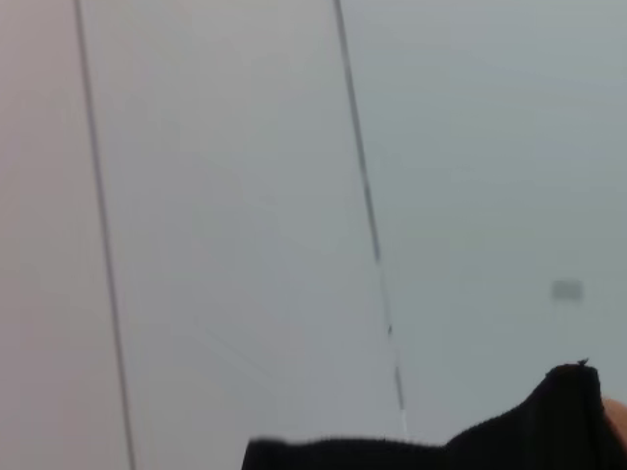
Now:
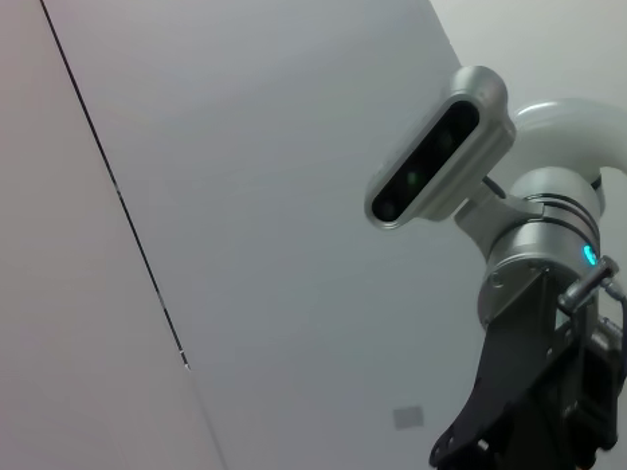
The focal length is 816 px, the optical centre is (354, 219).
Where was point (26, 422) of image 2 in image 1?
[224, 199]
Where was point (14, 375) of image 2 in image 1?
[221, 157]
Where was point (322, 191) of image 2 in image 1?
[534, 53]
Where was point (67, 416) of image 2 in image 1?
[258, 206]
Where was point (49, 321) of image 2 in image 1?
[257, 120]
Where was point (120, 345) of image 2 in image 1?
[313, 161]
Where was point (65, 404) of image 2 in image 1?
[258, 195]
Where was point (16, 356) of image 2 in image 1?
[226, 142]
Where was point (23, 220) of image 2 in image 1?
[251, 26]
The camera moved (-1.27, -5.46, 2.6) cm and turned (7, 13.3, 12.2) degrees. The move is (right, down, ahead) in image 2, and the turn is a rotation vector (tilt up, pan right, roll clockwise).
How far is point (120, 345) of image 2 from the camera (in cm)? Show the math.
Match in image 1: (313, 161)
Lens distortion: small
Without the rotation = (313, 161) rotated by (-7, -13.3, -12.2) degrees = (117, 291)
Parallax in y = 291 - 345 = -54 px
Pixels from centre = 291 - 219 = 72 px
Depth = (focal length * move down - pixels from centre * move ahead) / parallax = (816 * (-5.46) - 72 * 2.6) / (-54) = (-4455.36 - 187.2) / (-54) = -4642.56 / (-54) = 86.0 cm
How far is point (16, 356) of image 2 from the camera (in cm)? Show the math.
Match in image 1: (226, 142)
Lens distortion: small
Without the rotation = (226, 142) rotated by (-7, -13.3, -12.2) degrees = (19, 292)
Parallax in y = 292 - 356 = -64 px
Pixels from centre = 292 - 219 = 73 px
Depth = (focal length * move down - pixels from centre * move ahead) / parallax = (816 * (-5.46) - 73 * 2.6) / (-64) = (-4455.36 - 189.8) / (-64) = -4645.16 / (-64) = 72.6 cm
